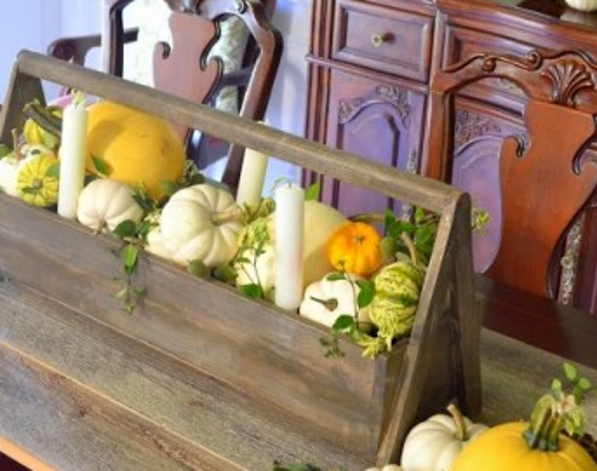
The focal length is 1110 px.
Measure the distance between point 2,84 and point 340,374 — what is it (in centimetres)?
302

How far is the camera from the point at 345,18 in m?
2.63

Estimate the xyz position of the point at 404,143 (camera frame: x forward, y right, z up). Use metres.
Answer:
(2.62, 0.25, 0.22)

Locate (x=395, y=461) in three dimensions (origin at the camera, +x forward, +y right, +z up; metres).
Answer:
(1.03, 0.09, -0.21)

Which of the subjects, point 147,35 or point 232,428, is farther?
point 147,35

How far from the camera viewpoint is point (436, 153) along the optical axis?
174cm

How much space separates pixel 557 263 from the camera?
1.63 meters

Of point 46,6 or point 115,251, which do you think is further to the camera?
point 46,6

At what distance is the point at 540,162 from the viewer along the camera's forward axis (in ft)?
5.27

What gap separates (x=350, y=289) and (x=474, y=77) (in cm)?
72

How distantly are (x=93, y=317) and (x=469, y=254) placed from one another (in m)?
0.45

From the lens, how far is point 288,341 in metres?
1.07

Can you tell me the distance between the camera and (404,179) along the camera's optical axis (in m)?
1.04

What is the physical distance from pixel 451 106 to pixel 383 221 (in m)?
0.59

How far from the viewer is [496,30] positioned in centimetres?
234

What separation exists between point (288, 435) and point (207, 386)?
12 cm

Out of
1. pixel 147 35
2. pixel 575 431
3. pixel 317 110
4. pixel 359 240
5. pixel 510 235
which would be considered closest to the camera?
pixel 575 431

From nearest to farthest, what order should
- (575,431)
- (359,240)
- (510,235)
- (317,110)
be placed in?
1. (575,431)
2. (359,240)
3. (510,235)
4. (317,110)

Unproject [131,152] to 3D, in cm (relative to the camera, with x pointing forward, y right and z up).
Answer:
(127, -19, 9)

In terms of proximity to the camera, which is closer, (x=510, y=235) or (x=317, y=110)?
(x=510, y=235)

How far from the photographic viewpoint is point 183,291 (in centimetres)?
114

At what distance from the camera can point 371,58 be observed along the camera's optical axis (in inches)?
102

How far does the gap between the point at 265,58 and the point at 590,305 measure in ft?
3.15
